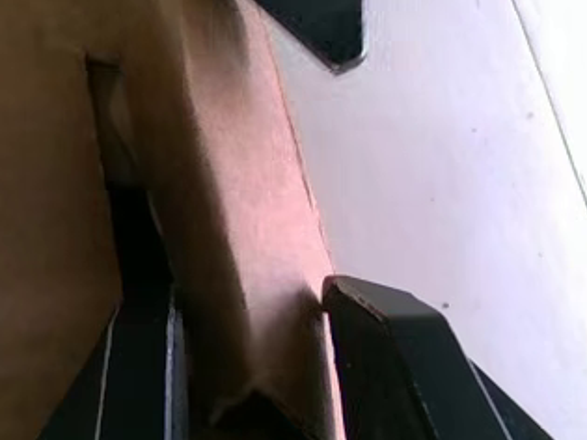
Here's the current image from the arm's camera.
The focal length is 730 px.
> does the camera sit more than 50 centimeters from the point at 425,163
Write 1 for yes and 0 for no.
0
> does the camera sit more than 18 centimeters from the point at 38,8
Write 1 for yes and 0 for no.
0
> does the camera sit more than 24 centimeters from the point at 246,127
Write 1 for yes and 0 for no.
0
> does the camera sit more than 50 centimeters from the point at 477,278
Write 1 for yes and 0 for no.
0
